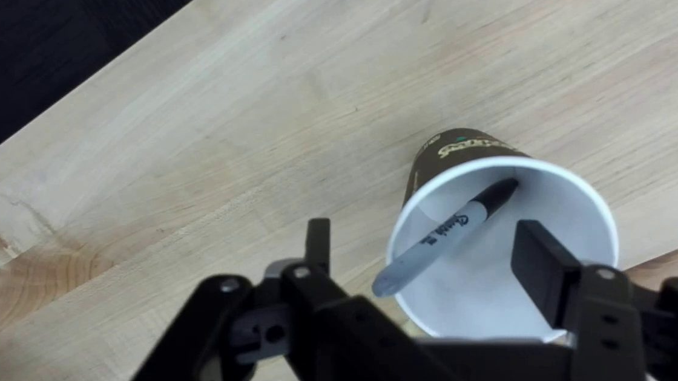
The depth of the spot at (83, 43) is 118cm.
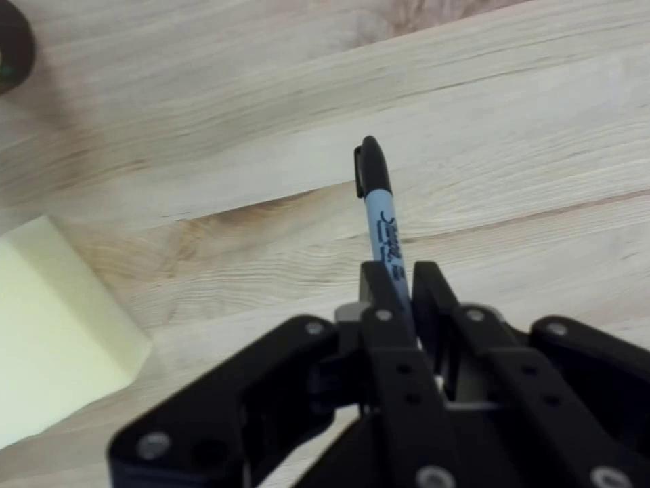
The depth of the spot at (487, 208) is 36cm.
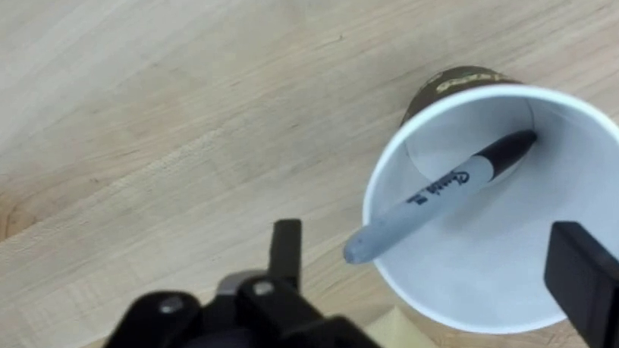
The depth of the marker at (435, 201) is 20cm.
